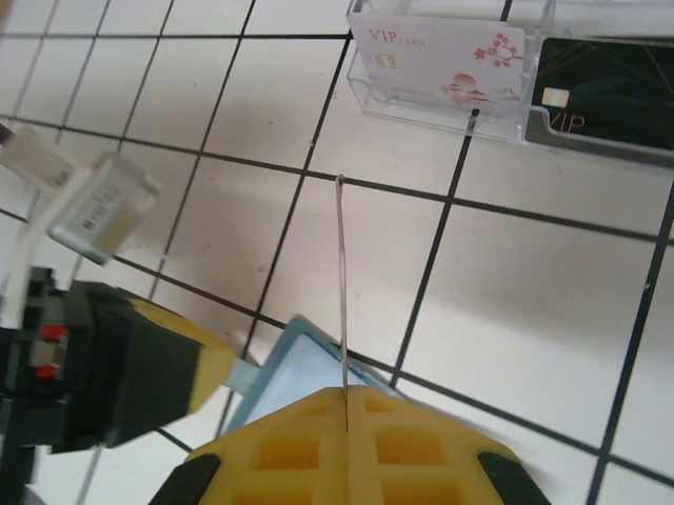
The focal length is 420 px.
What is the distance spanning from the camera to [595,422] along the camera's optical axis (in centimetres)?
18.5

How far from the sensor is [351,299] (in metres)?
0.247

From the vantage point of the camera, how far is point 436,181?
0.782 ft

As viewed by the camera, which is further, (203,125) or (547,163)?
(203,125)

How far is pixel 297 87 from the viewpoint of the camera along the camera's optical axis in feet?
0.971

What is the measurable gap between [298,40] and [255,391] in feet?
0.817

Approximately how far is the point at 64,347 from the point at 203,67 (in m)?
0.273

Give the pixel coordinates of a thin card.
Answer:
(342, 285)

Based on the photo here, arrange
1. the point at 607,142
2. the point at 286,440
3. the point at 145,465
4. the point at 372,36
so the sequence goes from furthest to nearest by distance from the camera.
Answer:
the point at 145,465 > the point at 372,36 > the point at 607,142 > the point at 286,440

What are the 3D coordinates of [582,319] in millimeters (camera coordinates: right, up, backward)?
(116, -29, -195)

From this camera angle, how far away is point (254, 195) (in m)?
0.294

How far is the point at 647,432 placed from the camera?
17.7 centimetres

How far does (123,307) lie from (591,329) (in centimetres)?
21.7

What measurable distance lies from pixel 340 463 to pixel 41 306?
0.504 feet

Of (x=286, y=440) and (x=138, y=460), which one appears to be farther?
(x=138, y=460)

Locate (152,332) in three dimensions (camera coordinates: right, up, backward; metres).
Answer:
(-0.081, -0.033, -0.181)

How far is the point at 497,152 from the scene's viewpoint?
0.744 ft

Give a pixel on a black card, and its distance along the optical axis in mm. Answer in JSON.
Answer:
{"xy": [610, 95], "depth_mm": 178}

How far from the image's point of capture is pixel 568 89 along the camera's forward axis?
0.611 feet

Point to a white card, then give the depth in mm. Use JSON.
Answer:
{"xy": [437, 54], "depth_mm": 209}

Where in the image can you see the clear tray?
(421,105)
